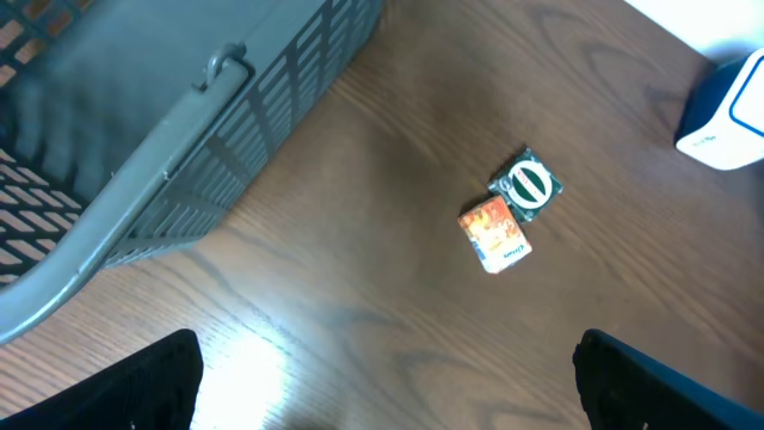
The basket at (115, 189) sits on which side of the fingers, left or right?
left
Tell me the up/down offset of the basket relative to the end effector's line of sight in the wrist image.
up by 0.011 meters
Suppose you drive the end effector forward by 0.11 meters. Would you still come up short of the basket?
no
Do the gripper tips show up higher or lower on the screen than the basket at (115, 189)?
lower
